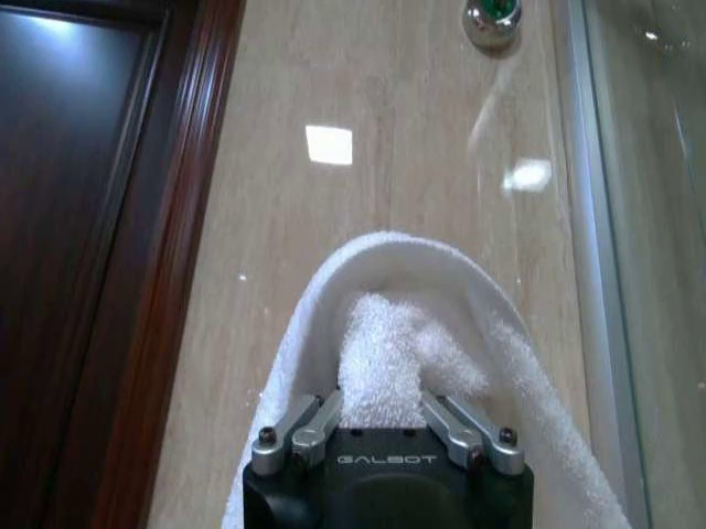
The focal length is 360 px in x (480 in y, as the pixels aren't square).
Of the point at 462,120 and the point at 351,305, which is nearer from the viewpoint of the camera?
the point at 351,305

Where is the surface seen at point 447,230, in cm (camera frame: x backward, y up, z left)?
(-46.4, 3.9, -11.5)

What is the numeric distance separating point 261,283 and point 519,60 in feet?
1.46

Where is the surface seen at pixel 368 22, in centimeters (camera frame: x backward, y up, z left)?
(-54.1, 28.3, -1.6)

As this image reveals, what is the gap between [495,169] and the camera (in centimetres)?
48.7

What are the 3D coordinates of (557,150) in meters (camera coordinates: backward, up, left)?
(-0.497, 0.126, -0.276)

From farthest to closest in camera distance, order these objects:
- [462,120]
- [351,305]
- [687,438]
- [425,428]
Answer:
1. [462,120]
2. [687,438]
3. [351,305]
4. [425,428]

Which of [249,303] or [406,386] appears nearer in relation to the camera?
[406,386]

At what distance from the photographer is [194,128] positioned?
0.48 metres

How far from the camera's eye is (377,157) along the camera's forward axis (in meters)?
0.48

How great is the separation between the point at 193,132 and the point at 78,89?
0.33 meters

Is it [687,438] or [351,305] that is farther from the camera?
[687,438]

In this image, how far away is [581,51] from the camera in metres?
0.51

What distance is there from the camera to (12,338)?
0.52 metres

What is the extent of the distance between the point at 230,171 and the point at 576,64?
495 mm

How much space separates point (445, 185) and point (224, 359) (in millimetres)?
323

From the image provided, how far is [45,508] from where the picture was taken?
46.5 cm

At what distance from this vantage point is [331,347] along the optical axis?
17.8 cm

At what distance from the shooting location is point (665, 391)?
40.2cm

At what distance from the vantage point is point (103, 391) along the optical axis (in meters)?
0.50

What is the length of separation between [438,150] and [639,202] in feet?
0.85

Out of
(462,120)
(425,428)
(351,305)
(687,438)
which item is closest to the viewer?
(425,428)

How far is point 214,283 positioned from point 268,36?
0.29 m
